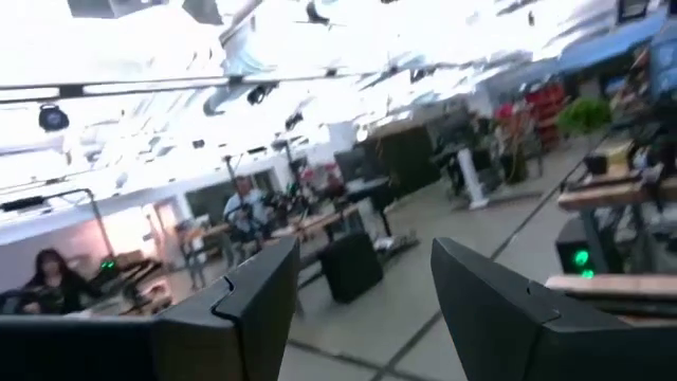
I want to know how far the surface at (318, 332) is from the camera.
3.09 m.
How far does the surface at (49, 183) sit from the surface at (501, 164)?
6.24 m.
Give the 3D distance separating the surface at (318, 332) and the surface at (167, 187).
2.77 m.
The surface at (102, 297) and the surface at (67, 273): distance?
0.39 m.
